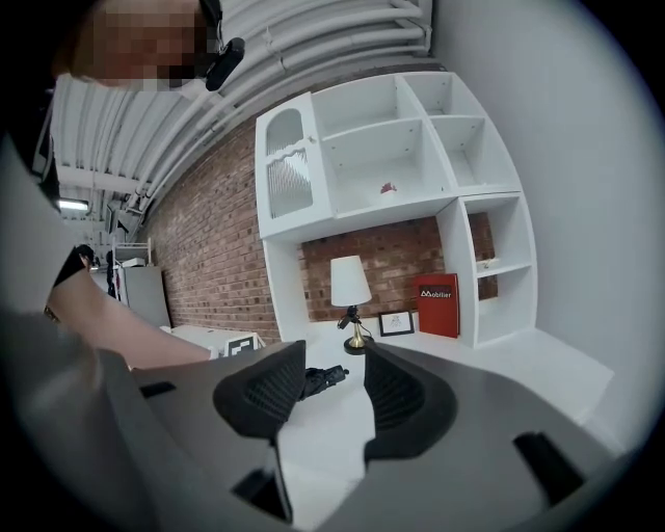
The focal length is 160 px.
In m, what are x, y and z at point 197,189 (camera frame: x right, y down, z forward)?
(-1.405, -0.767, 1.209)

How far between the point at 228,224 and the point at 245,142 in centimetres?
72.1

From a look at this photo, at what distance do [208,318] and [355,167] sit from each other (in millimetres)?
1699

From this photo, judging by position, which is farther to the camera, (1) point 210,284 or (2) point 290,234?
(1) point 210,284

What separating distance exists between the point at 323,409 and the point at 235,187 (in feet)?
4.694

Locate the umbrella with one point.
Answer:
(320, 378)

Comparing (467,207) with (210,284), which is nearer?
(467,207)

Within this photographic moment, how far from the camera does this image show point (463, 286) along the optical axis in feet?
1.527

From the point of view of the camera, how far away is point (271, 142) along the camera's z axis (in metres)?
0.556

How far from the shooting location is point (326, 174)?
514mm

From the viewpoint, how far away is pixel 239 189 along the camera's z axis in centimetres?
102.5

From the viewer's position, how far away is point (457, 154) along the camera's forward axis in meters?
0.575

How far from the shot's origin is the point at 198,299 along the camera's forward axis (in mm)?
1229

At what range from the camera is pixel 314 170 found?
49.9 centimetres

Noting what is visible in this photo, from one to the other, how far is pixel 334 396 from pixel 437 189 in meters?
0.769

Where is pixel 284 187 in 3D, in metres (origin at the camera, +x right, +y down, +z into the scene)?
(-0.193, -0.290, 0.540)

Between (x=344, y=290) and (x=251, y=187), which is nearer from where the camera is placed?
(x=344, y=290)

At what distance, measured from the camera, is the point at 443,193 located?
41.9 centimetres
